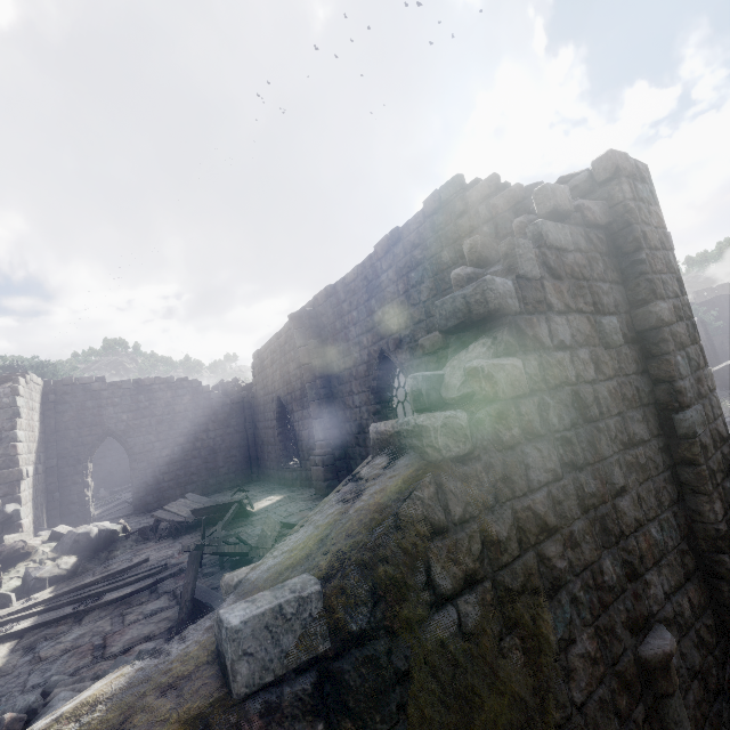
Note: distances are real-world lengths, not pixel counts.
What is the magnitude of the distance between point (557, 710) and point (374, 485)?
2.24 meters

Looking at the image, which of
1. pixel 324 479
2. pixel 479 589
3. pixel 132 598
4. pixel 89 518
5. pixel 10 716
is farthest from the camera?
pixel 89 518

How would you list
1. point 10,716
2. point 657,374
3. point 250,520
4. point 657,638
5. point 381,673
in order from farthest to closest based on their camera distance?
point 250,520 → point 657,374 → point 657,638 → point 10,716 → point 381,673

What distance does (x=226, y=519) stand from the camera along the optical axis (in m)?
10.8

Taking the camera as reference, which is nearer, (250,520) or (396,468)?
(396,468)

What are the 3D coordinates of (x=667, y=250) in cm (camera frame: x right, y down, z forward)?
(452, -171, 545)

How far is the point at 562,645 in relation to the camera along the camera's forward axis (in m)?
2.98

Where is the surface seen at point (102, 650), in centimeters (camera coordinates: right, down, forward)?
(-378, 411, 525)

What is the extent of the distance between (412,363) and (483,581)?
21.9 feet

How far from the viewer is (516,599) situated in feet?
9.25

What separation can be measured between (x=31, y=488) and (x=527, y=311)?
1749 centimetres

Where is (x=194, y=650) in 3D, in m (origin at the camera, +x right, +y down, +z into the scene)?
(-0.92, 1.54, 1.96)

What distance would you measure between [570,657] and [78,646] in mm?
6776

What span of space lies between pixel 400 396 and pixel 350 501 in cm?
4431

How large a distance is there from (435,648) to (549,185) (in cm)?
491

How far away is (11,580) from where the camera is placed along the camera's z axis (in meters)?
8.89

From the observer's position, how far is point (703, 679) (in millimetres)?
4074

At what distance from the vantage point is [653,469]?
175 inches

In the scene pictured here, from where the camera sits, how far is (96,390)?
17.7 meters

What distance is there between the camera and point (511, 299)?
3568 millimetres

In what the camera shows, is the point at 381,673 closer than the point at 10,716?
Yes

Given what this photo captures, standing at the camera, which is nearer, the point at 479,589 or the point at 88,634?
the point at 479,589

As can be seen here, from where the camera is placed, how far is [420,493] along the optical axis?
2.59 meters
